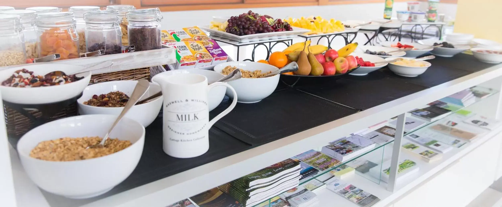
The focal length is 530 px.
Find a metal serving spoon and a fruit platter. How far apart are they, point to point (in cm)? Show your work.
Metal serving spoon: pixel (128, 106), depth ≈ 108.9 cm
Fruit platter: pixel (252, 27), depth ≈ 195.2 cm
Gap in the image plane ≈ 38.3 cm
Depth gap = 195.2 - 108.9 = 86.3 cm
Distance = √(gap in the image plane² + depth gap²) = √(38.3² + 86.3²) = 94.4 cm
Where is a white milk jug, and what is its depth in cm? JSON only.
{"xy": [188, 113], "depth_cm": 109.5}
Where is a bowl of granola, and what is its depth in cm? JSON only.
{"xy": [77, 162], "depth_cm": 92.5}
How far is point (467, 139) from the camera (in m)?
2.287
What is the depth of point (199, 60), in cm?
155.2
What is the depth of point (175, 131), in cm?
110.9
